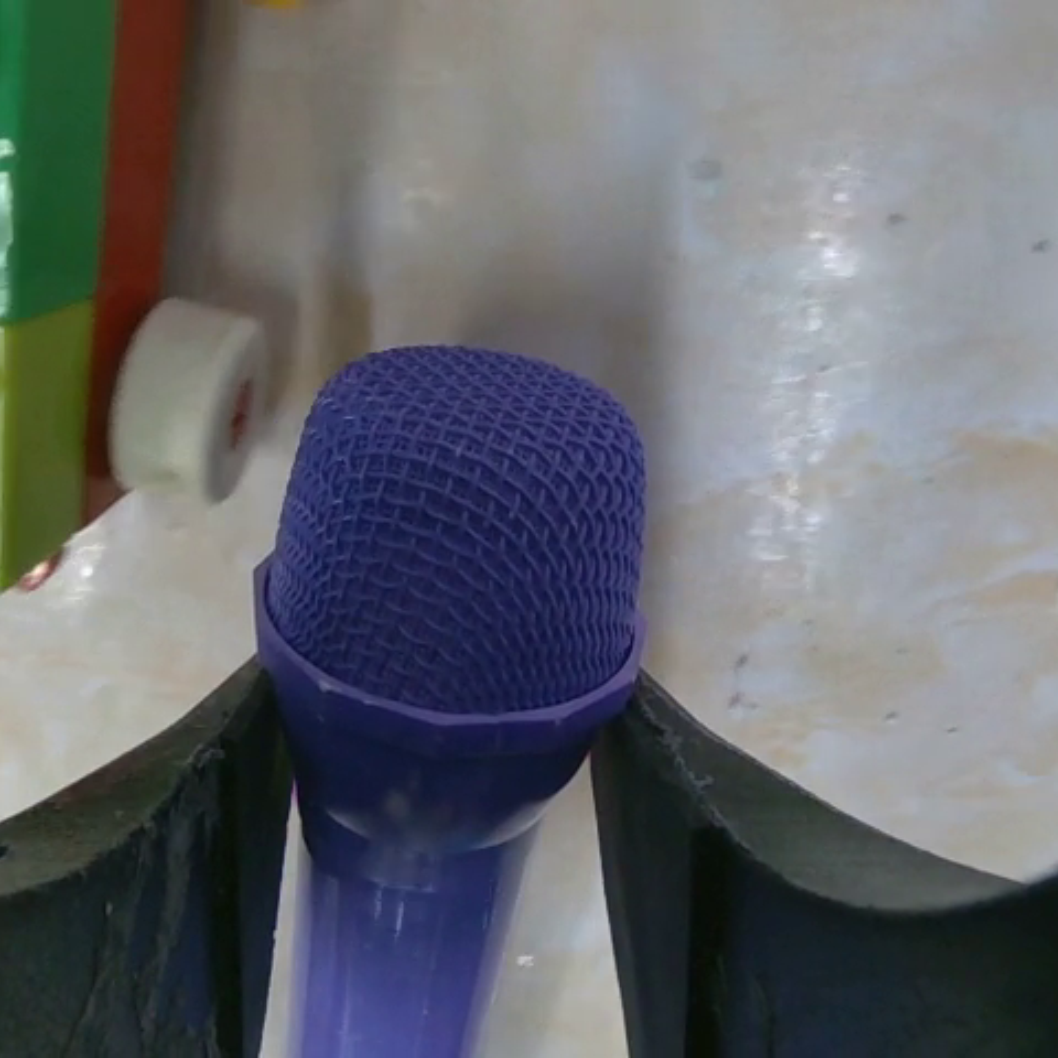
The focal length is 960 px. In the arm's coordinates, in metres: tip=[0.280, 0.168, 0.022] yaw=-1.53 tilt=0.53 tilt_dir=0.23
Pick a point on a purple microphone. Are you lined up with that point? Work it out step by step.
Purple microphone: pixel (448, 578)
Going straight down, the gripper lands at: (447, 666)
Offset right in the picture ≈ 0.005 m
Offset up in the picture ≈ 0.032 m
Picture right, in the arm's axes = (cos(yaw), sin(yaw)) = (cos(-1.53), sin(-1.53)) = (0.041, -0.999)
Picture up, in the arm's axes = (-sin(yaw), cos(yaw)) = (0.999, 0.041)
Move = offset right × picture right + offset up × picture up = 0.005 × (0.041, -0.999) + 0.032 × (0.999, 0.041) = (0.032, -0.004) m
Goal = tip + move = (0.280, 0.168) + (0.032, -0.004) = (0.312, 0.164) m
Length of the move = √(0.032² + (-0.004)²) = 0.032 m
Lined up (within 0.02 m)? 0.032 ≥ 0.02, so no
